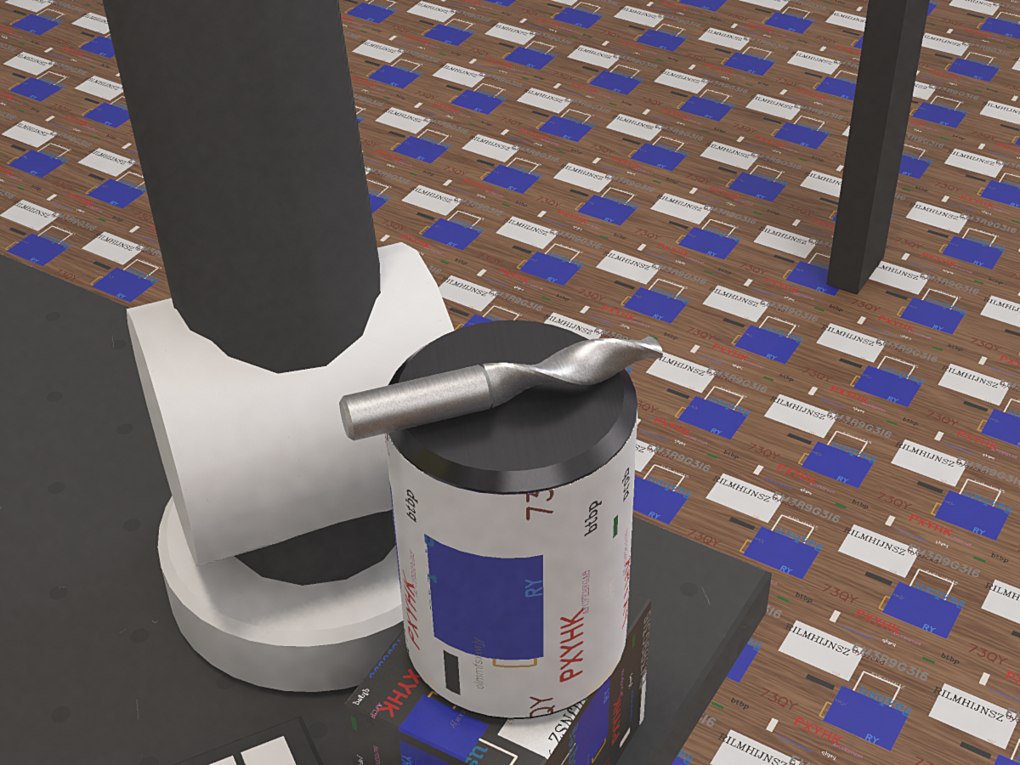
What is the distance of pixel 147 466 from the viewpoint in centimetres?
67.6

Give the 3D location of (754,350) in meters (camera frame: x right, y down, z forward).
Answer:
(0.300, -0.039, 1.857)

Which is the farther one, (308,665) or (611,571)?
(308,665)

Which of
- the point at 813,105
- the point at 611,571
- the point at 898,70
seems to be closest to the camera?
the point at 611,571

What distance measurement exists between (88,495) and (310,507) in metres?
0.17

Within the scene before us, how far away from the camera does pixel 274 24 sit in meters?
0.46

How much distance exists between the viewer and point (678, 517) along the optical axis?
1.65 m

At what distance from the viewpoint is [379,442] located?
1.729 feet

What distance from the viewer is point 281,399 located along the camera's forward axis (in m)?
0.51

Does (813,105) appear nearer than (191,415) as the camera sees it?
No

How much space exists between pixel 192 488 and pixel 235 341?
0.05 m

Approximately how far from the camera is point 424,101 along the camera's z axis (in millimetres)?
2318

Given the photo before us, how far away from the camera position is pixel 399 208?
2.10 metres

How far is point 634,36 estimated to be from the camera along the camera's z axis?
2459 millimetres

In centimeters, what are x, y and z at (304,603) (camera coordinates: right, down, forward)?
(-7.7, 8.3, 56.8)

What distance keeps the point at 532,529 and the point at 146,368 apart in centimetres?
16.8

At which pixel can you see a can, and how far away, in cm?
(515,529), 42.2 cm

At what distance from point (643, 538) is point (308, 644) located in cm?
15.6
